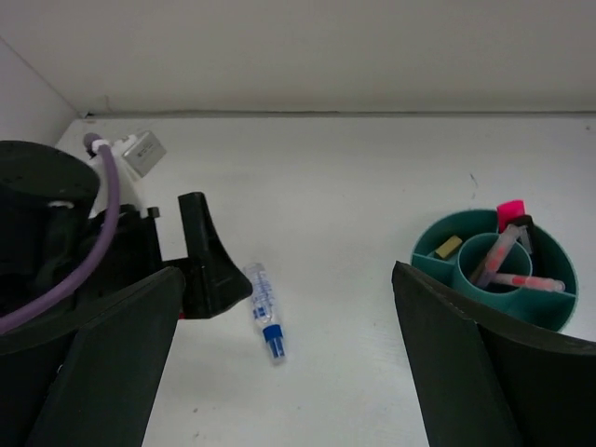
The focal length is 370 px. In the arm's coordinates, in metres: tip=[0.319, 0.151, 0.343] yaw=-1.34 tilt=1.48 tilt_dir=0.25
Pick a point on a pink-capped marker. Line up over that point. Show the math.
Pink-capped marker: at (510, 212)
Going straight down, the gripper lands at: (364, 403)
Offset right in the picture: about 0.169 m
Offset up in the picture: about 0.143 m
Picture right, in the arm's axes = (cos(yaw), sin(yaw)) = (cos(-1.34), sin(-1.34)) = (0.229, -0.973)
Picture up, in the arm's axes = (-sin(yaw), cos(yaw)) = (0.973, 0.229)
Move = offset right * picture right + offset up * picture up = 0.169 * (0.229, -0.973) + 0.143 * (0.973, 0.229) = (0.178, -0.132) m
New position = tip + move = (0.319, 0.151) + (0.178, -0.132) = (0.497, 0.019) m
Length of the move = sqrt(0.178^2 + (-0.132)^2) = 0.222 m
Lined up to begin with (within 0.02 m)? 0.222 >= 0.02, so no
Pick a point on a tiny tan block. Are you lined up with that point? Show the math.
Tiny tan block: at (448, 247)
Going straight down, the gripper lands at: (364, 403)
Offset right in the picture: about 0.117 m
Offset up in the picture: about 0.147 m
Picture right, in the arm's axes = (cos(yaw), sin(yaw)) = (cos(-1.34), sin(-1.34)) = (0.229, -0.973)
Picture up, in the arm's axes = (-sin(yaw), cos(yaw)) = (0.973, 0.229)
Move = offset right * picture right + offset up * picture up = 0.117 * (0.229, -0.973) + 0.147 * (0.973, 0.229) = (0.170, -0.080) m
New position = tip + move = (0.319, 0.151) + (0.170, -0.080) = (0.489, 0.071) m
Length of the move = sqrt(0.170^2 + (-0.080)^2) = 0.188 m
Lined up (within 0.02 m)? 0.188 >= 0.02, so no
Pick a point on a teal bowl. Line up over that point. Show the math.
Teal bowl: at (438, 270)
Going straight down, the gripper lands at: (364, 403)
Offset right in the picture: about 0.095 m
Offset up in the picture: about 0.107 m
Picture right, in the arm's axes = (cos(yaw), sin(yaw)) = (cos(-1.34), sin(-1.34)) = (0.229, -0.973)
Picture up, in the arm's axes = (-sin(yaw), cos(yaw)) = (0.973, 0.229)
Move = offset right * picture right + offset up * picture up = 0.095 * (0.229, -0.973) + 0.107 * (0.973, 0.229) = (0.126, -0.068) m
New position = tip + move = (0.319, 0.151) + (0.126, -0.068) = (0.445, 0.083) m
Length of the move = sqrt(0.126^2 + (-0.068)^2) = 0.143 m
Lined up to begin with (within 0.02 m)? 0.143 >= 0.02, so no
